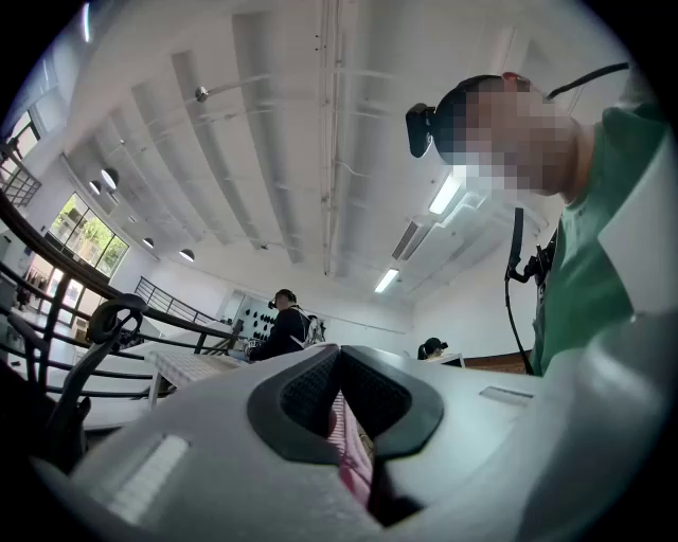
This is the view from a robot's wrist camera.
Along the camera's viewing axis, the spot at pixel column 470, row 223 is 2248 mm out.
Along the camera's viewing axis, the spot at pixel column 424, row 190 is 2153 mm out.
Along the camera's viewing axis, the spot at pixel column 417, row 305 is 4747 mm out.
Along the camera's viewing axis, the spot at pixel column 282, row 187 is 2951 mm out.
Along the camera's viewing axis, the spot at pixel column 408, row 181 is 2136 mm out.
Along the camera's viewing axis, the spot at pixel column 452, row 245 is 2159 mm out.
